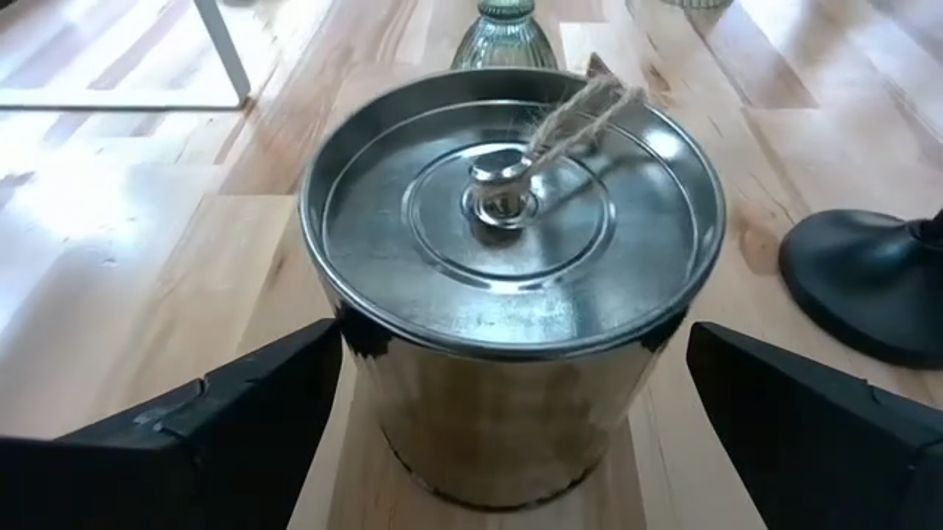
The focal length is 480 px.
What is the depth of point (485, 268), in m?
0.084
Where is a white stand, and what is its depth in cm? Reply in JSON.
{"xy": [37, 97], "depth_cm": 27.4}
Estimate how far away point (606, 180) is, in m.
0.098
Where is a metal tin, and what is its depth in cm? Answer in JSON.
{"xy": [509, 321], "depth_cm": 7.7}
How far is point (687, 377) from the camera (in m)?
0.161
